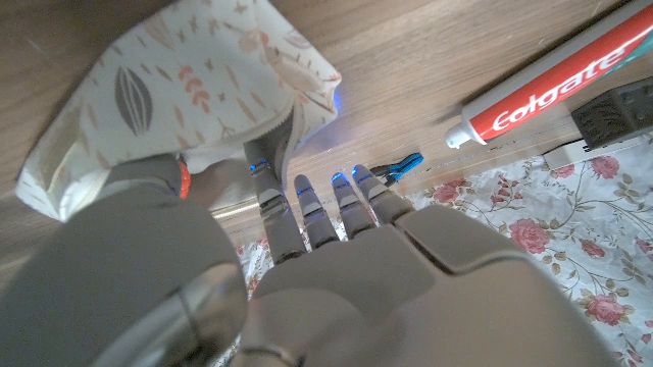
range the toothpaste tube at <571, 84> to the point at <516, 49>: 4.3 centimeters
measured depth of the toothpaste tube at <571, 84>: 15.3 centimeters
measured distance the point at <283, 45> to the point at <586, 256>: 77.3 centimeters
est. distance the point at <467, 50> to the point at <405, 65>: 4.0 centimeters
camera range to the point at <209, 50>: 8.5 centimeters
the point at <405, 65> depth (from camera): 13.8 centimeters
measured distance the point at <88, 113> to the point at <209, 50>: 5.4 centimeters
